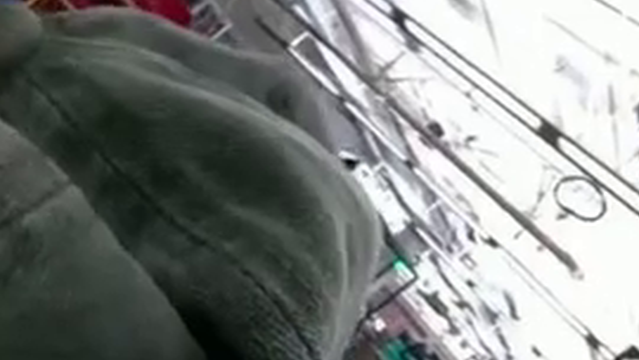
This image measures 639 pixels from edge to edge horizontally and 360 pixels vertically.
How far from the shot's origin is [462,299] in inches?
205.83

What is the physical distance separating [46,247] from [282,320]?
3.1 cm

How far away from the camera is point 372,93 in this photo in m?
5.554

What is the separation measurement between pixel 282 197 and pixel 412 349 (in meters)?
5.112

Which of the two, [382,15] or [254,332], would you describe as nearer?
[254,332]

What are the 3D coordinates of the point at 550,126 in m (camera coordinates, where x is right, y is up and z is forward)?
(1.392, 0.310, 5.025)

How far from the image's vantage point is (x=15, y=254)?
0.090 meters

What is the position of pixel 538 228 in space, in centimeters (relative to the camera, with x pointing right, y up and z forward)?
(134.5, -31.9, 502.8)

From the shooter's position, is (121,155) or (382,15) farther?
(382,15)

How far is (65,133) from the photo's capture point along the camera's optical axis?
0.113 metres

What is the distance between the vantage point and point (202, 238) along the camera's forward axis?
0.104m

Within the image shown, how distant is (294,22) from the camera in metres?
5.634

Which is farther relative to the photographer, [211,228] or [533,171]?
[533,171]

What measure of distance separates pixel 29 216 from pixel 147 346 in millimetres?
22

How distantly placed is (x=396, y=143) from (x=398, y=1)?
942mm

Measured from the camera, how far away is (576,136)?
491.8 cm

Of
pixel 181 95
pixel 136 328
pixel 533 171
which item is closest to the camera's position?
pixel 136 328

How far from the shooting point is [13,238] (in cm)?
9.0

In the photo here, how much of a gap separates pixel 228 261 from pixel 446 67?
5.365m

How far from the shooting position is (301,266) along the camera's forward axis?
4.03 inches

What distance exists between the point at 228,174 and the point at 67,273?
0.092ft

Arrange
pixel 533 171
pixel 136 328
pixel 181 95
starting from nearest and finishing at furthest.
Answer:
pixel 136 328 < pixel 181 95 < pixel 533 171

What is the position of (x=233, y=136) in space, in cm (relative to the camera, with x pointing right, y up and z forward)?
(-1.3, 0.6, 11.2)
